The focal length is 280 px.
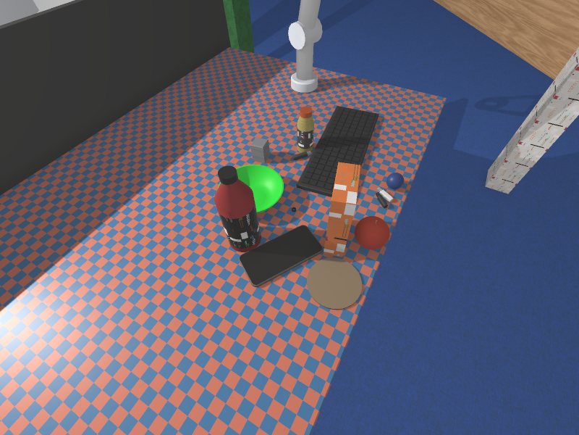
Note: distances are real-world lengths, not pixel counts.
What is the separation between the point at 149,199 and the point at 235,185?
326mm

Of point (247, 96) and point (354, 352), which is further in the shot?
point (354, 352)

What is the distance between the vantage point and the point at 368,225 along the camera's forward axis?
534 millimetres

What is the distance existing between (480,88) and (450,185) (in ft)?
4.037

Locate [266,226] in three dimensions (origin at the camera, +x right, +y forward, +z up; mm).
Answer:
(-50, 612, -20)

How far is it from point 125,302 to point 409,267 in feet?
3.926

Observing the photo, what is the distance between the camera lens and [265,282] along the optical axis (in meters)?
0.528

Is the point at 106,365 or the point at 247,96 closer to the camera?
the point at 106,365

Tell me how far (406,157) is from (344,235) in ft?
1.203

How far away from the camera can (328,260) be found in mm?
554

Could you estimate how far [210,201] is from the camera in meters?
0.660

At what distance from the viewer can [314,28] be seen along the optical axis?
810mm

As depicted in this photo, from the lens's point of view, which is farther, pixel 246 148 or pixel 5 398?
pixel 246 148

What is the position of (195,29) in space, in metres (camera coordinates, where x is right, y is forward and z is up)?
(-0.334, 0.996, 0.669)

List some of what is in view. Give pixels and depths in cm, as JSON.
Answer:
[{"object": "coaster", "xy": [334, 283], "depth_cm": 52.4}, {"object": "bottle", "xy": [305, 130], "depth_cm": 69.6}, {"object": "box", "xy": [341, 208], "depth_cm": 44.5}]

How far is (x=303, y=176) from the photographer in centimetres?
68.2

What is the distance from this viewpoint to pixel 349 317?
0.489 m

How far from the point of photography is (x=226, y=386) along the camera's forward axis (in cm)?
43.1
